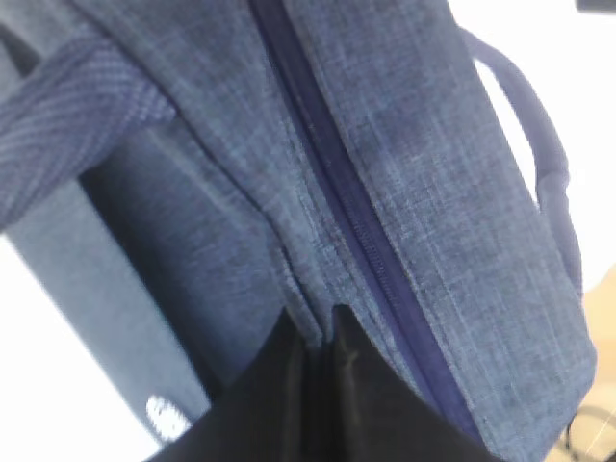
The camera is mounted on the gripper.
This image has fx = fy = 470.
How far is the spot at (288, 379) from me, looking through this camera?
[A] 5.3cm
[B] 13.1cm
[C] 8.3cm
C

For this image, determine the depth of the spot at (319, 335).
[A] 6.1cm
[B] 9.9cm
B

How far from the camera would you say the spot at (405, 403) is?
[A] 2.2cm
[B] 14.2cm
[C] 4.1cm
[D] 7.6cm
D

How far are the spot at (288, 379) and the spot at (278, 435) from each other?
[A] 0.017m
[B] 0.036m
A

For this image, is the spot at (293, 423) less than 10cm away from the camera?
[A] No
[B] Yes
B

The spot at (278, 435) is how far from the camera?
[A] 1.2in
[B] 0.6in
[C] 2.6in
C

